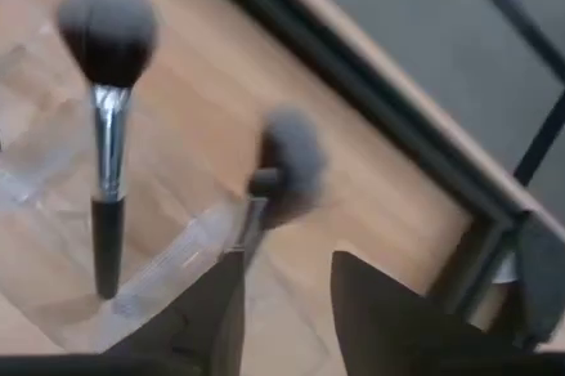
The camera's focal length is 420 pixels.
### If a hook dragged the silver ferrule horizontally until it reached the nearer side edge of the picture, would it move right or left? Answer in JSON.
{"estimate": "left"}

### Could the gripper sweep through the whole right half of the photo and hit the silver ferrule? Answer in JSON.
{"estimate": "no"}

